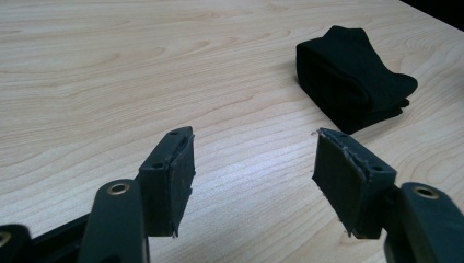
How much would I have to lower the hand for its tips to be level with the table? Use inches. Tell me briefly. The drop is 1.9 inches.
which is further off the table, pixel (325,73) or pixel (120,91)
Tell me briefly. Pixel (325,73) is higher.
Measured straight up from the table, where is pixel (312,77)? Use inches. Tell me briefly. It's 0.6 inches up.
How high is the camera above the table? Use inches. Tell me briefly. It's 5.4 inches up.
